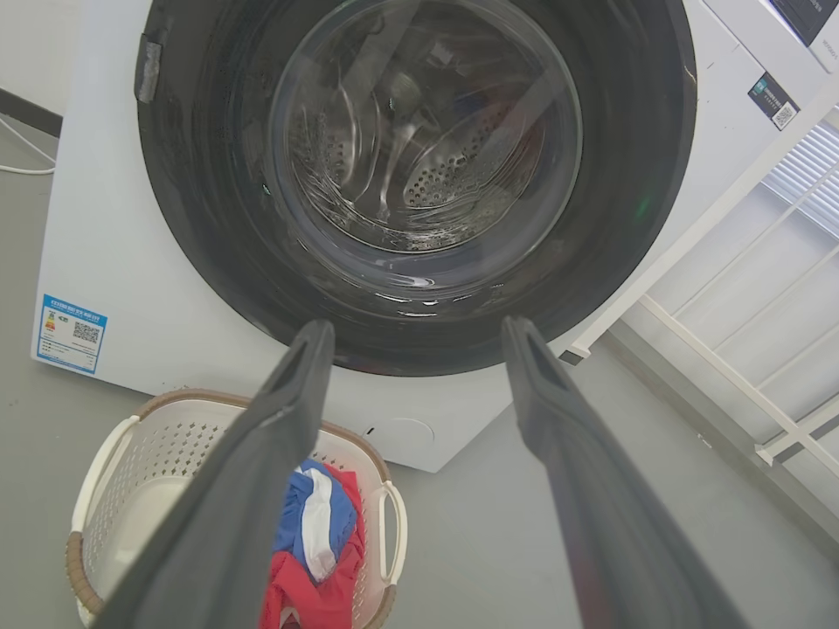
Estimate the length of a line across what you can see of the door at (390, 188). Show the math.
Actual span ≈ 48.8 cm
Edge pixels: (153, 188), (676, 188)
Span in the image = 676 - 153 = 523 px
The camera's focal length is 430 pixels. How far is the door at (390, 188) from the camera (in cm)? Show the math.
Depth = focal length × actual span / span in the image = 430 × 48.8 / 523 = 40.1 cm
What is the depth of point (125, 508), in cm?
47.5
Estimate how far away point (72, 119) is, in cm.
36.6
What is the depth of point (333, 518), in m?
0.443
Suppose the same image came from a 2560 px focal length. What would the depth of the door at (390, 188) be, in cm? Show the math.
Depth = focal length × actual span / span in the image = 2560 × 48.8 / 523 = 238.9 cm
